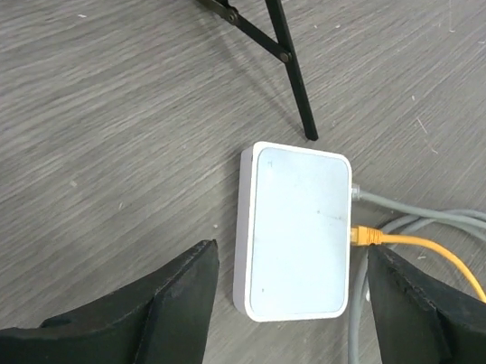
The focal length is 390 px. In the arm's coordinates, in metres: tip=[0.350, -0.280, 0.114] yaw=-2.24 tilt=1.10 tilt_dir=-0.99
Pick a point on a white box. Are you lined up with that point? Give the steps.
White box: pixel (294, 210)
Where the gripper would land, going straight down: (207, 251)
Error right in the picture ≈ 0.043 m
Error up in the picture ≈ 0.025 m
Picture right, in the arm's axes = (cos(yaw), sin(yaw)) = (cos(-2.24), sin(-2.24)) = (-0.620, -0.784)
Picture up, in the arm's axes = (-sin(yaw), cos(yaw)) = (0.784, -0.620)
Move = error right × picture right + error up × picture up = 0.043 × (-0.620, -0.784) + 0.025 × (0.784, -0.620) = (-0.007, -0.049) m
New position = tip + move = (0.350, -0.280) + (-0.007, -0.049) = (0.343, -0.329) m
Length of the move = √((-0.007)² + (-0.049)²) = 0.049 m
Lined up (within 0.02 m)? 0.049 ≥ 0.02, so no
